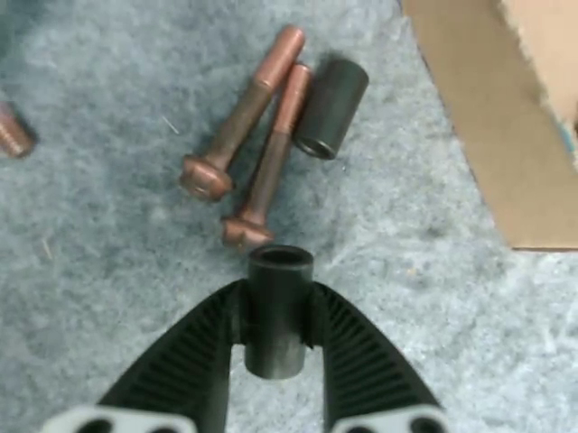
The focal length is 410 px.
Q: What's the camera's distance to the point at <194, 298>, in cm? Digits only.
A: 14.7
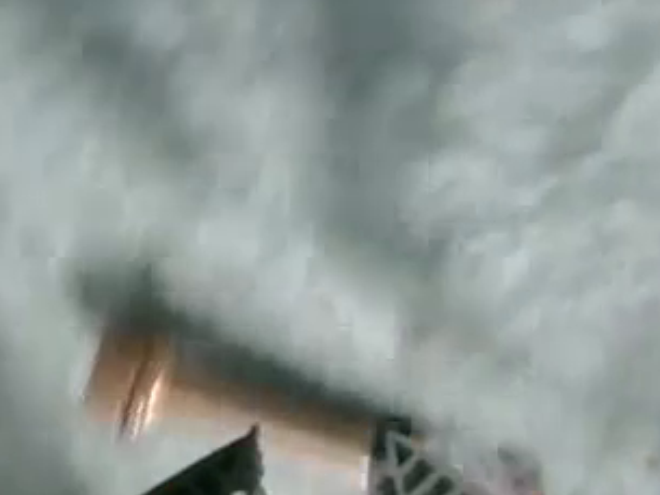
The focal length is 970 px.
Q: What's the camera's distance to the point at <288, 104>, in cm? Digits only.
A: 12.0
